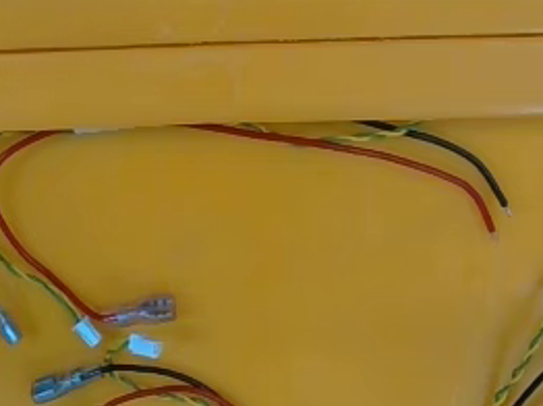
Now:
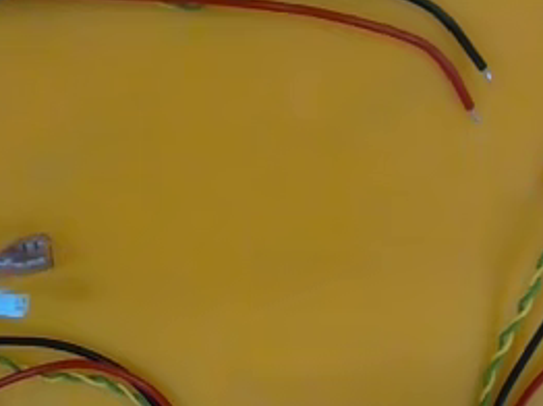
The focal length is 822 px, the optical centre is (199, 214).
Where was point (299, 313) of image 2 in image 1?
[352, 365]
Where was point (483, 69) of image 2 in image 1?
[505, 206]
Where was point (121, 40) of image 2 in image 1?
[245, 164]
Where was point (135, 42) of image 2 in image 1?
[255, 166]
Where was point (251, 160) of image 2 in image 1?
[330, 255]
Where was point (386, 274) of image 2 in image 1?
[419, 342]
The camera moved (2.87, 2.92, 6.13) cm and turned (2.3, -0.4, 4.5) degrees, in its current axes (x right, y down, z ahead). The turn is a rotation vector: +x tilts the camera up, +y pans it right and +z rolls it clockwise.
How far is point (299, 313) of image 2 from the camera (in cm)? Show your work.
In image 1: (352, 365)
Lens distortion: small
Corrected for the turn = (352, 365) rotated by (-2.3, 0.4, -4.5) degrees = (372, 387)
Shift in y = 387 - 313 = 74 px
Pixels from centre = 387 - 214 = 173 px
Depth = (focal length × move down - pixels from centre × move ahead) / shift = (822 × 2.92 - 173 × 6.13) / 74 = (2400.24 - 1060.49) / 74 = 1339.75 / 74 = 18.1 cm
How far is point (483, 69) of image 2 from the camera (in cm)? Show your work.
In image 1: (505, 206)
Lens distortion: small
Corrected for the turn = (505, 206) rotated by (-2.3, 0.4, -4.5) degrees = (511, 215)
Shift in y = 215 - 69 = 146 px
Pixels from centre = 215 - 214 = 1 px
Depth = (focal length × move down - pixels from centre × move ahead) / shift = (822 × 2.92 - 1 × 6.13) / 146 = (2400.24 - 6.13) / 146 = 2394.11 / 146 = 16.4 cm
